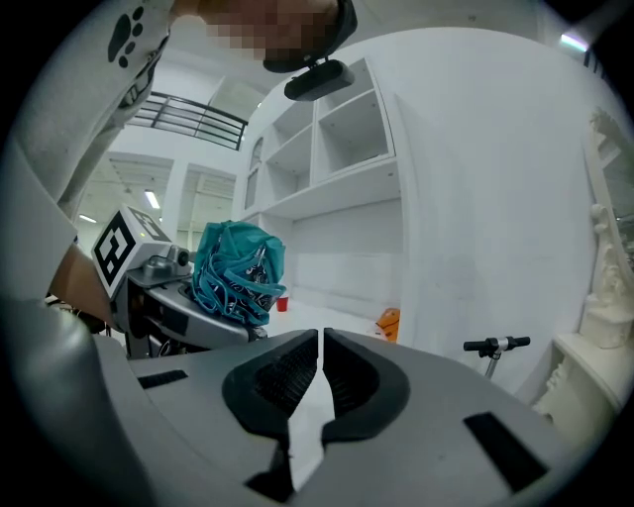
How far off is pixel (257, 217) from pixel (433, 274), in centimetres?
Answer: 94.3 cm
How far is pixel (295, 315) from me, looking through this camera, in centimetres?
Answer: 68.9 cm
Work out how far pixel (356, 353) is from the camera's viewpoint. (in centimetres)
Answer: 7.1 cm
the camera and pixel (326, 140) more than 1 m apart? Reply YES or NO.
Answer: NO
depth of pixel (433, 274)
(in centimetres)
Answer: 48.6 cm
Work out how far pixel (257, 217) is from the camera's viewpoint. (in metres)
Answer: 0.859 m
